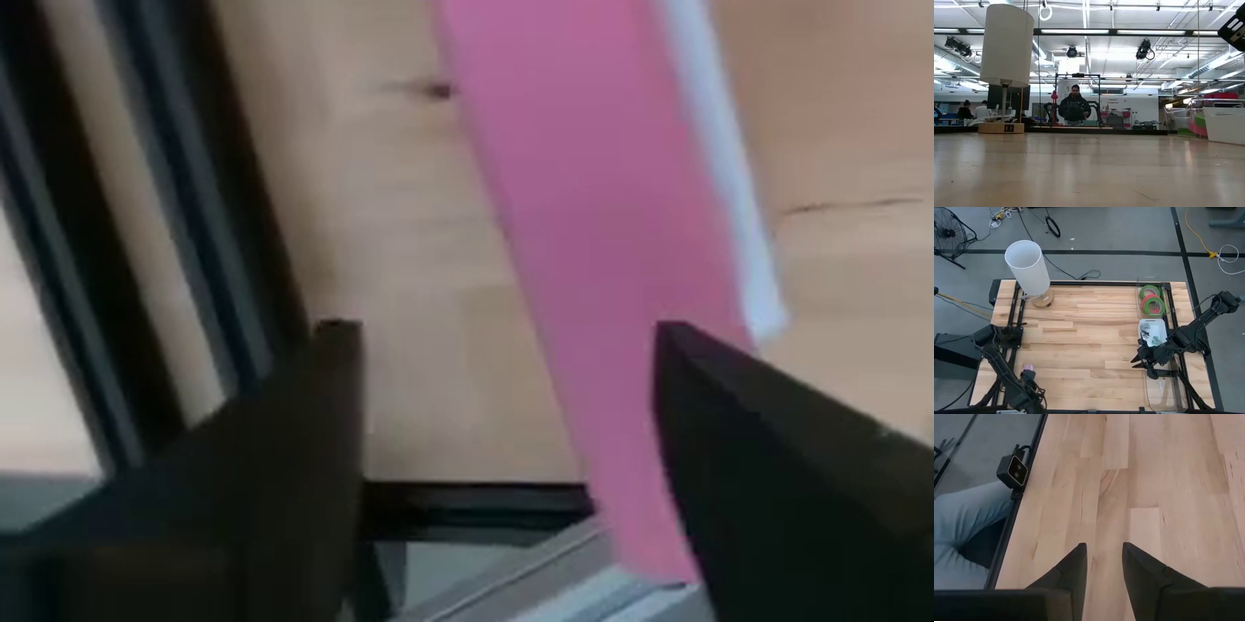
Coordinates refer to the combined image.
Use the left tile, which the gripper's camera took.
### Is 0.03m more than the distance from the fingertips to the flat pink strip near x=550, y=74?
No.

